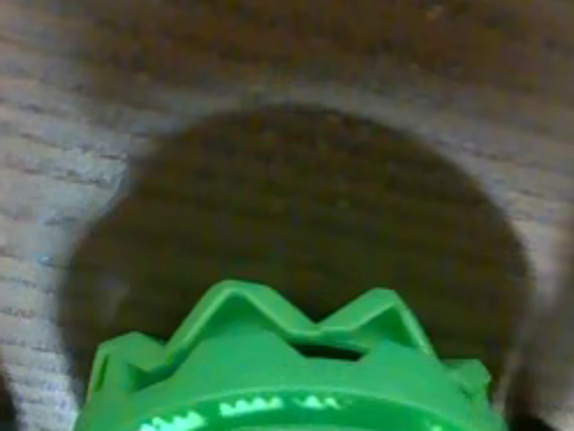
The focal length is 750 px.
**Question:** Report the depth value at the point at (x=547, y=295). Reply in plain English.
**Answer:** It's 8.3 cm away.

**Question:** how far away is the point at (x=86, y=119) from the camera in this shot
Reply in plain English.
**Answer:** 6.7 cm, roughly.

**Question:** Distance of the point at (x=297, y=395) relative to the point at (x=86, y=119)? Reply in plain English.
**Answer:** Roughly 3.1 cm.

**Question:** Camera distance of the point at (x=190, y=293)? Reply in plain English.
**Answer:** 8.1 cm or so.

**Question:** Range to the point at (x=33, y=98)? Reply in plain English.
**Answer:** Maybe 6.5 cm.

**Question:** Depth estimate for the point at (x=260, y=265), please. Reply in plain English.
**Answer:** Roughly 7.9 cm from the viewpoint.

**Question:** What is the depth value of the point at (x=297, y=395)? Reply in plain English.
**Answer:** It's about 6.7 cm away.

**Question:** how far away is the point at (x=422, y=272) from the camera in this shot
Reply in plain English.
**Answer:** About 8.0 cm from the camera.

